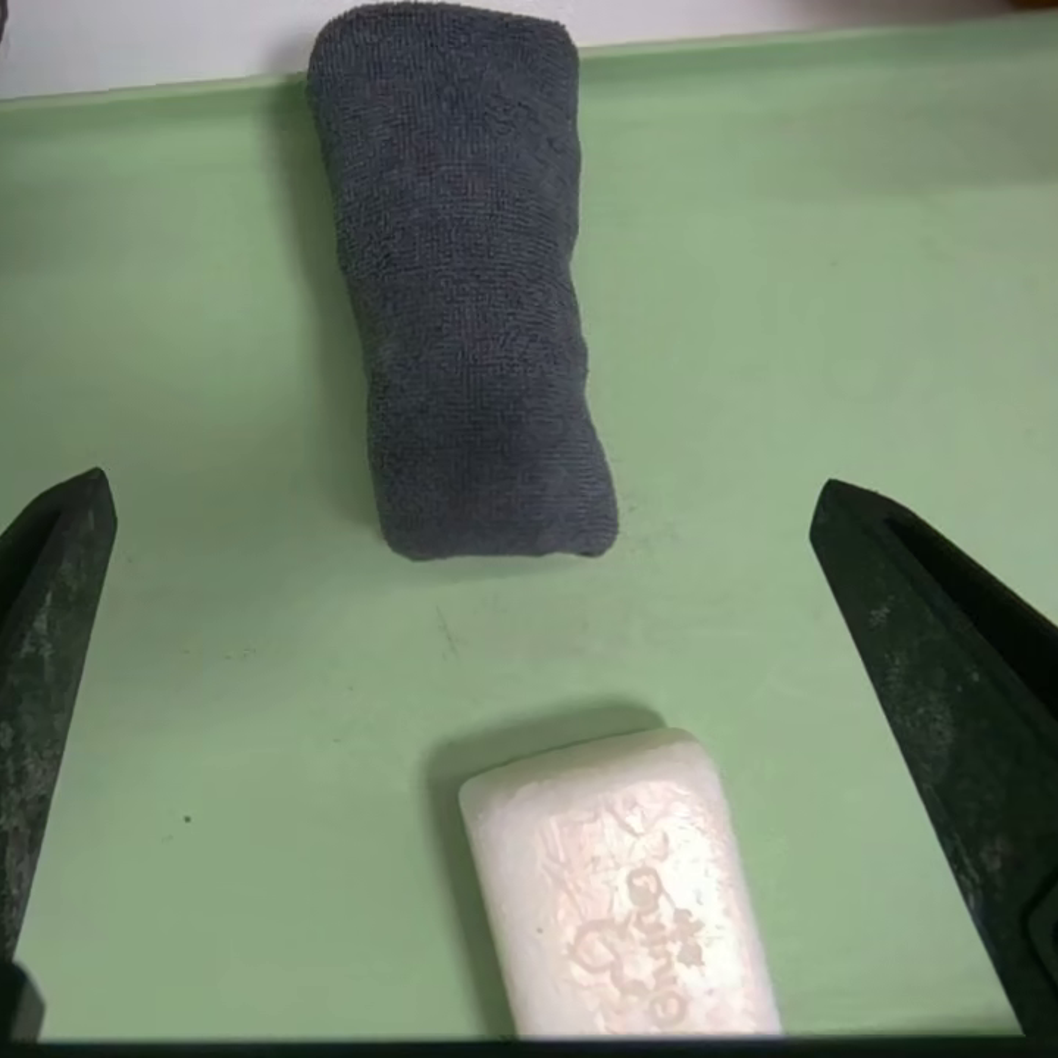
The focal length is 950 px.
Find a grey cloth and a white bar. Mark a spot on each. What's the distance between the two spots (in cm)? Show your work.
Grey cloth: pixel (440, 78), depth ≈ 20.6 cm
White bar: pixel (603, 842), depth ≈ 21.4 cm
Gap across the image ≈ 17.3 cm
Depth gap = 21.4 − 20.6 = 0.8 cm
Total distance = √(gap across the image² + depth gap²) = √(17.3² + 0.8²) = 17.3 cm
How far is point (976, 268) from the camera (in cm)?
25.5
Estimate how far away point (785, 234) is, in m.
0.25
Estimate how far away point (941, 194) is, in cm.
25.6
